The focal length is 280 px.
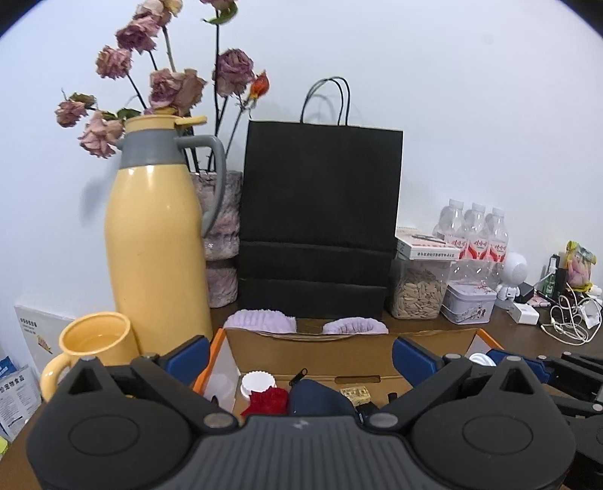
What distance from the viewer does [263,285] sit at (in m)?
0.472

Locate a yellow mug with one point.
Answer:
[94, 347]

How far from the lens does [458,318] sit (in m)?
0.461

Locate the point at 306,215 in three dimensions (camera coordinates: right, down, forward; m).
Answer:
(0.007, -0.089, 0.438)

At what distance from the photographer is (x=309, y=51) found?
0.430m

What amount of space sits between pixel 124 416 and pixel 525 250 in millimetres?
813

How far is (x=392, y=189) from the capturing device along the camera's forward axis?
411 mm

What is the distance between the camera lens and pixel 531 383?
0.063 meters

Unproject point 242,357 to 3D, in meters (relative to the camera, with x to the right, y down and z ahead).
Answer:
(-0.069, 0.099, 0.310)

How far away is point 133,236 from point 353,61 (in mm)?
507

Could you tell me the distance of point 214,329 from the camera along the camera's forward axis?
1.382ft

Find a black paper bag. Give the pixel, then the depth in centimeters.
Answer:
[320, 219], 43.9 centimeters

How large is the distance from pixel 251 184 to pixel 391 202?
0.222 m

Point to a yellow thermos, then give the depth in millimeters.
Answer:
(158, 234), 284 millimeters

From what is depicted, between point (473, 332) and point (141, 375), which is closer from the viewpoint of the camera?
point (141, 375)

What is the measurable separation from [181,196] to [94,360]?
0.265 meters

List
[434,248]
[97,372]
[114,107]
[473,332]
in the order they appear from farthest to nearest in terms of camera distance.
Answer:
[114,107]
[434,248]
[473,332]
[97,372]

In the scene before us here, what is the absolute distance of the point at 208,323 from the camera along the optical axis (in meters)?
0.379

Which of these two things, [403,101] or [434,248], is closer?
[434,248]

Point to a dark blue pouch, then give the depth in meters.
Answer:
(317, 396), 0.229 meters

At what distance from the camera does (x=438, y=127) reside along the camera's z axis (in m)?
0.477
